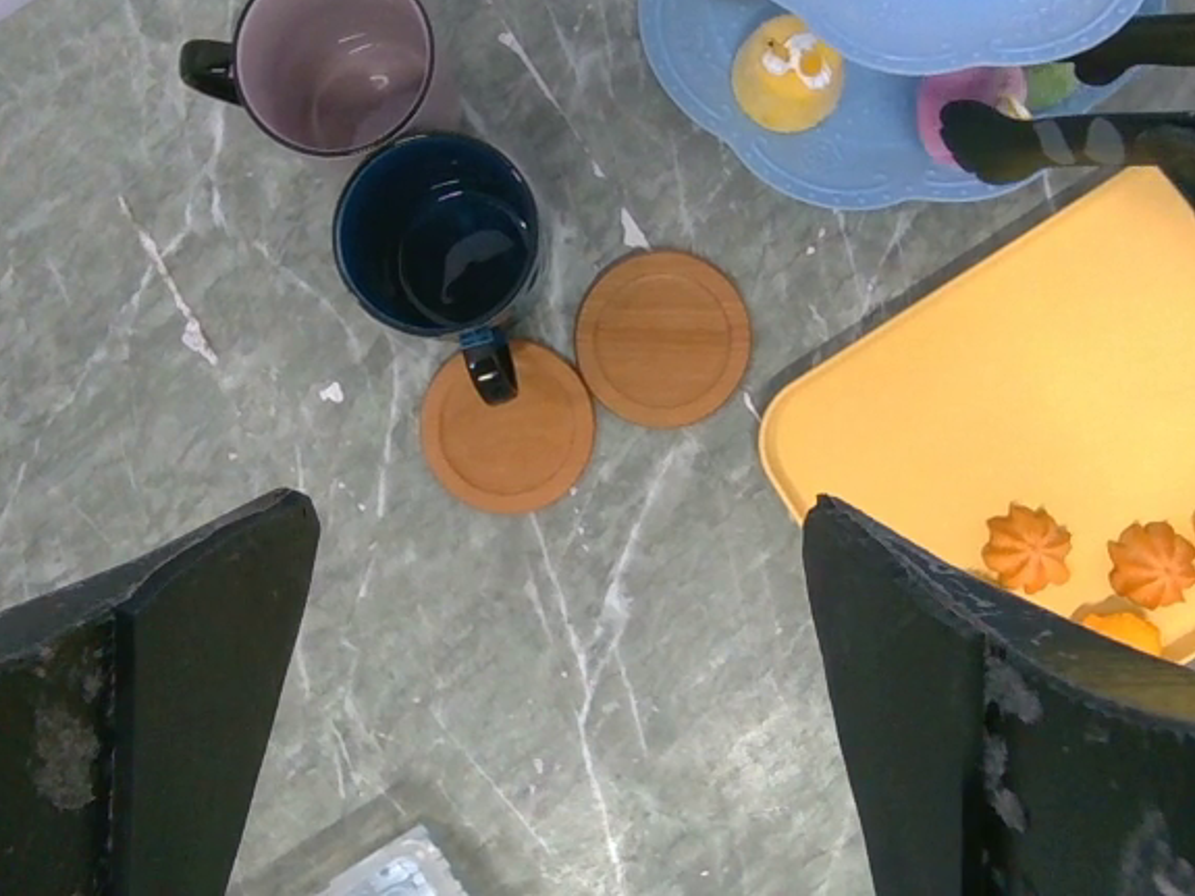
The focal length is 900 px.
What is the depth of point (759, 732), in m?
0.462
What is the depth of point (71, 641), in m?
0.083
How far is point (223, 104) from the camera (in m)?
0.477
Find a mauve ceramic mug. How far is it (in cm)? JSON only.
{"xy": [331, 55], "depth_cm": 44.7}
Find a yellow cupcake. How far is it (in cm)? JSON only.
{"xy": [786, 71], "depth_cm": 42.6}
